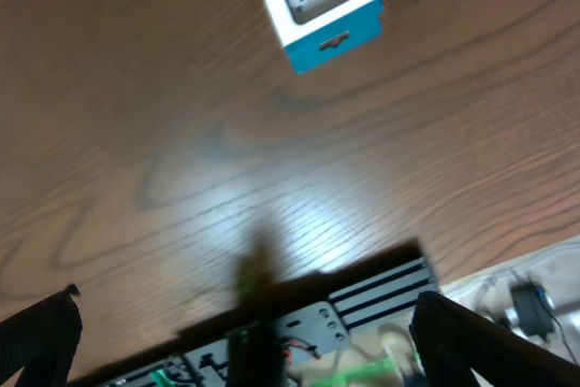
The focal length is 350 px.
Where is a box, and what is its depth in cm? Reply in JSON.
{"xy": [323, 27], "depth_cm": 25.8}
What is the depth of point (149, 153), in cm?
33.4
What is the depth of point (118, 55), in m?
0.30
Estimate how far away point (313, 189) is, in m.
0.33
